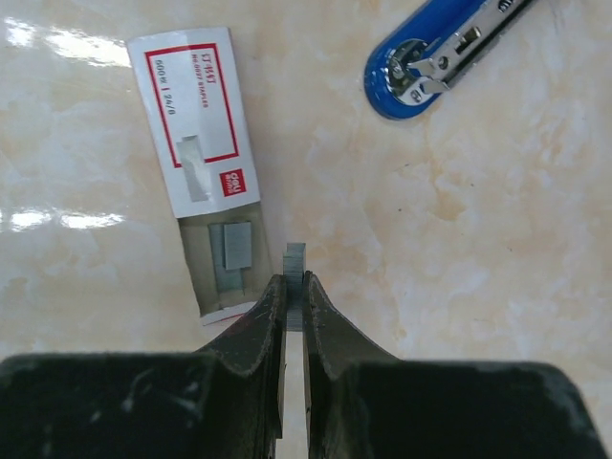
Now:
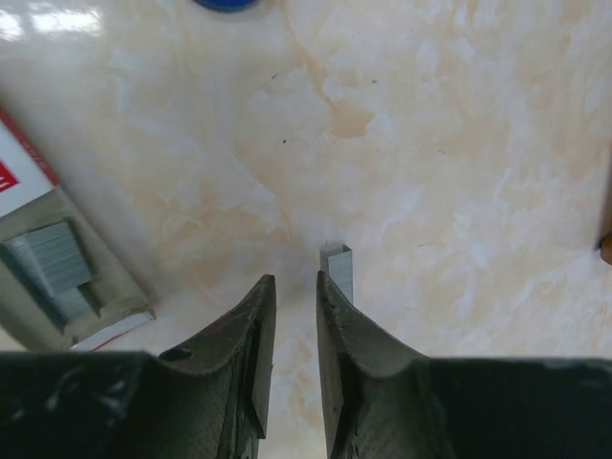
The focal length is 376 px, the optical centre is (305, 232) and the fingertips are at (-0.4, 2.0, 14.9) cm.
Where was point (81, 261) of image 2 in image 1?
[249, 251]
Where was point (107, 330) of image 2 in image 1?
[240, 306]
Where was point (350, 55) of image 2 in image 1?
[460, 163]
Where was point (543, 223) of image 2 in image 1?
[583, 336]
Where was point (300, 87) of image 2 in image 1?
[421, 176]
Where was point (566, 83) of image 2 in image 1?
out of view
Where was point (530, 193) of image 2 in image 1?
[576, 305]
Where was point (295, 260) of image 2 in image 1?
[379, 299]
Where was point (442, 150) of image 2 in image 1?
[510, 248]
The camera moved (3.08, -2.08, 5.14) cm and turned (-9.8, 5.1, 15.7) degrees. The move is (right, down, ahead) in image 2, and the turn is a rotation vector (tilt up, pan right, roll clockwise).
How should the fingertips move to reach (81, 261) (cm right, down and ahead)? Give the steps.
Match in image 1: (249, 251)
Lens distortion: small
With the camera's turn undone = (249, 251) rotated by (9.8, -5.1, -15.7) degrees = (213, 206)
Parallax in x = 213 - 81 = 132 px
Pixels from centre = 213 - 305 = -92 px
Depth = (focal length * move right - pixels from centre * move ahead) / parallax = (376 * 3.08 - (-92) * 5.14) / 132 = (1158.08 - (-472.88)) / 132 = 1630.96 / 132 = 12.4 cm
Right of the camera = (x - centre x) * depth / focal length = (81 - 305) * 12.4 / 376 = -7.4 cm
Down from the camera = (y - centre y) * depth / focal length = (261 - 232) * 12.4 / 376 = 1.0 cm
From the fingertips = (right, down, depth) - fingertips = (-7.4, 1.0, 12.4) - (-0.4, 2.0, 14.9) = (-7.0, -1.0, -2.5) cm
Between the fingers? no
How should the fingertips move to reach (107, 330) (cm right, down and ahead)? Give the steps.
Match in image 1: (240, 306)
Lens distortion: small
With the camera's turn undone = (240, 306) rotated by (9.8, -5.1, -15.7) degrees = (221, 261)
Parallax in x = 221 - 107 = 114 px
Pixels from centre = 221 - 305 = -84 px
Depth = (focal length * move right - pixels from centre * move ahead) / parallax = (376 * 3.08 - (-84) * 5.14) / 114 = (1158.08 - (-431.76)) / 114 = 1589.84 / 114 = 13.9 cm
Right of the camera = (x - centre x) * depth / focal length = (107 - 305) * 13.9 / 376 = -7.3 cm
Down from the camera = (y - centre y) * depth / focal length = (330 - 232) * 13.9 / 376 = 3.6 cm
From the fingertips = (right, down, depth) - fingertips = (-7.3, 3.6, 13.9) - (-0.4, 2.0, 14.9) = (-6.9, 1.6, -1.0) cm
Between the fingers? no
